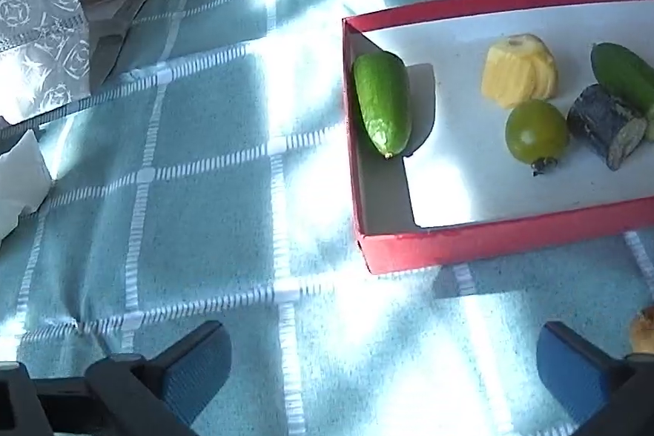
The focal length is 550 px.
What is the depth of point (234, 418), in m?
0.232
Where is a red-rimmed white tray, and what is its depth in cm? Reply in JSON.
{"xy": [453, 200], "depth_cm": 29.4}
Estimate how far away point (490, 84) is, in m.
0.321
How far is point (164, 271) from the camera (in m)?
0.291
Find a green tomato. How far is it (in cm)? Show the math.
Location: (535, 130)
Edges: (510, 112), (562, 154)
Size in pixels = √((562 − 510)² + (154 − 112)²) = 67 px
True size ≈ 3.5 cm
Depth = focal length × true size ÷ size in pixels = 550 × 3.5 ÷ 67 = 28.7 cm
